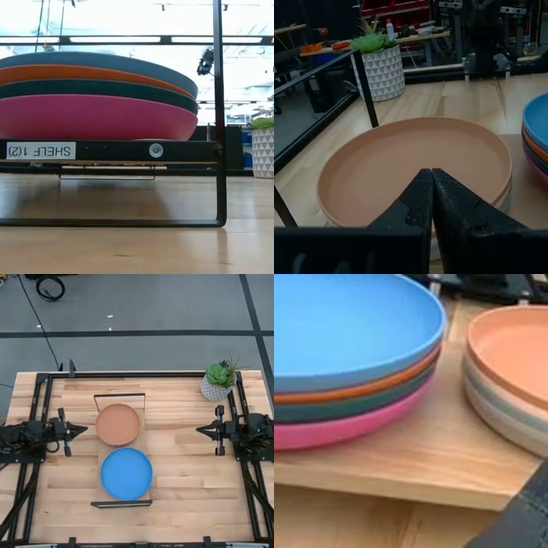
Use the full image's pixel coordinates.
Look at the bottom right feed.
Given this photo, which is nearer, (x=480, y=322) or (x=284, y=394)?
(x=284, y=394)

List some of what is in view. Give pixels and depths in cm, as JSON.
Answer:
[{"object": "shelf", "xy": [433, 452], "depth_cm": 35.3}]

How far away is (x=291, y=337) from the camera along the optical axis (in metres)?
0.399

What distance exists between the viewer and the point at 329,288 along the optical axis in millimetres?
429

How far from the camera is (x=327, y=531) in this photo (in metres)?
0.352

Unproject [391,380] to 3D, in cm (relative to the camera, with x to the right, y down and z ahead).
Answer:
(-0.8, -1.6, 33.1)

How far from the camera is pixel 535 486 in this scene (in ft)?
0.258

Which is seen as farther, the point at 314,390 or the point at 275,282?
the point at 275,282

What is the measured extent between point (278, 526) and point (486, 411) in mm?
127

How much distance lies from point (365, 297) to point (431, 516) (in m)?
0.153

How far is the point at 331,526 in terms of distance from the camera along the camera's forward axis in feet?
1.164

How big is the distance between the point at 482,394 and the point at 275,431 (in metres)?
0.119

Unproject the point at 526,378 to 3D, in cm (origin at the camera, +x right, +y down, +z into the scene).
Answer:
(7.5, -2.1, 39.9)

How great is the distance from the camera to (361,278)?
433mm

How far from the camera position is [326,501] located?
0.373m

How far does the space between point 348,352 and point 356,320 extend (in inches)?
1.21

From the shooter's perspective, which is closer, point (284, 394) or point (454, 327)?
point (284, 394)

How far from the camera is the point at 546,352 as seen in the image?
43.5 centimetres
